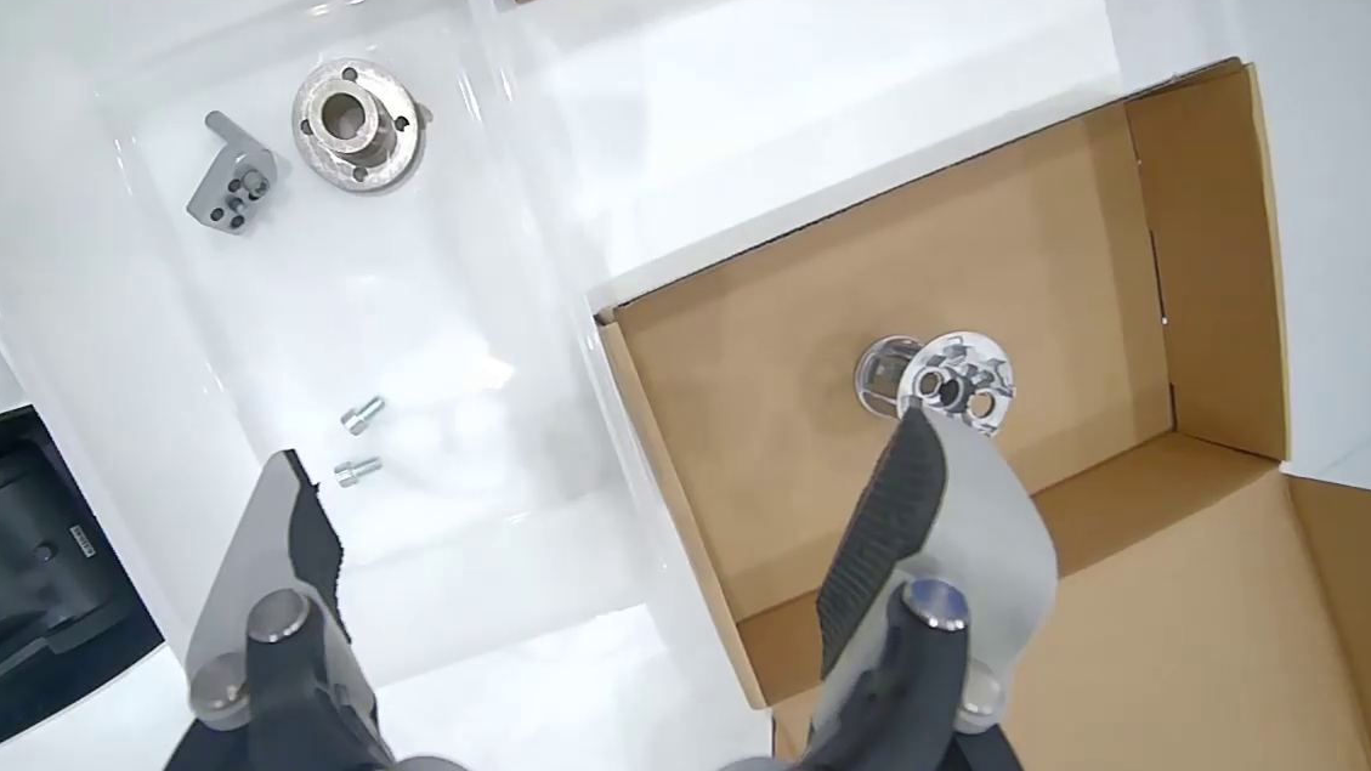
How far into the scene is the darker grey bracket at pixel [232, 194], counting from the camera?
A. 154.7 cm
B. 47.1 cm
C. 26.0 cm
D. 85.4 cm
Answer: C
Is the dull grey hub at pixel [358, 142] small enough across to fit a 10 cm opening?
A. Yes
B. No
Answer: A
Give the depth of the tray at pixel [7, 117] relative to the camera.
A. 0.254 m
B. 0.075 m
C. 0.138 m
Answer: A
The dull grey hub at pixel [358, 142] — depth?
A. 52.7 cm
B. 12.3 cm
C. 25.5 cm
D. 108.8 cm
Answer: C
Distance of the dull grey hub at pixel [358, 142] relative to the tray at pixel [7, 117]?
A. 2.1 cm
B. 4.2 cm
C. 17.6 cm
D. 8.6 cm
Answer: C
